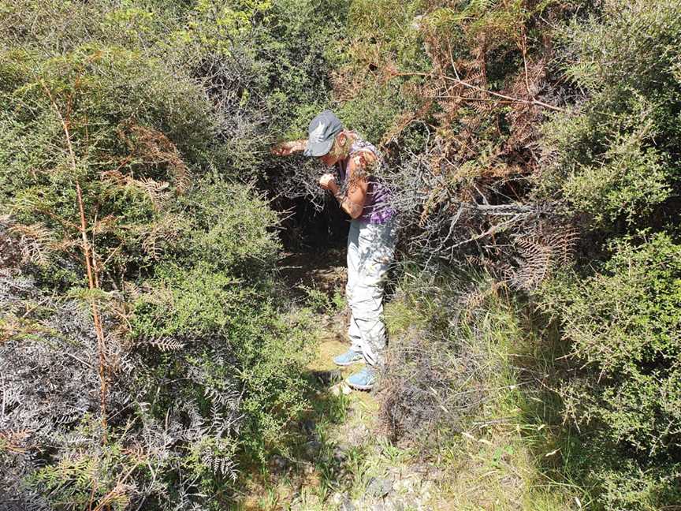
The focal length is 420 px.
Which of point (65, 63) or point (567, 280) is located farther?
point (65, 63)

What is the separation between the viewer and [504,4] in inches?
111

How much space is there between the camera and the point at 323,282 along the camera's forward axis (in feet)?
17.6

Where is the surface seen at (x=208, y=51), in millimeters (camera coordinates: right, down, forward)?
(-1177, -1816, 3773)

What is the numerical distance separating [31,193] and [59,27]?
5.93ft

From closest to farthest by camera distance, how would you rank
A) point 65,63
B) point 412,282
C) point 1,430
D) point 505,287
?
point 1,430, point 65,63, point 505,287, point 412,282

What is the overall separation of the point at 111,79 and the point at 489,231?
8.65ft

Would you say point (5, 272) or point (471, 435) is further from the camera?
point (471, 435)

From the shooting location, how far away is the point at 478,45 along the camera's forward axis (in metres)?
2.95

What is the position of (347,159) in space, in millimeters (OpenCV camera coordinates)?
(60, -769, 3398)

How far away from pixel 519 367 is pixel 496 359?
0.56ft

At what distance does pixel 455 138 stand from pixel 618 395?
1898 millimetres

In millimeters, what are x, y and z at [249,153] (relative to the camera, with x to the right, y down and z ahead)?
(-779, -874, 3625)

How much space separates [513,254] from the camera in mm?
2982

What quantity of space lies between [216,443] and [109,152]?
192cm

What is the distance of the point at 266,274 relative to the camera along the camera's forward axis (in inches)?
122

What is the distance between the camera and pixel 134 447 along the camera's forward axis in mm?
2139

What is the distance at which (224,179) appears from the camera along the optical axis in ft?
11.6

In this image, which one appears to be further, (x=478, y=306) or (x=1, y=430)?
(x=478, y=306)

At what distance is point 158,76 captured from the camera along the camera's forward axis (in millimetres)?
3049

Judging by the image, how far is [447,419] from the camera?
296cm

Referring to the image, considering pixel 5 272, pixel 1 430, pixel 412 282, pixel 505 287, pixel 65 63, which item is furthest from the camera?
pixel 412 282

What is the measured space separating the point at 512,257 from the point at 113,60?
297 centimetres
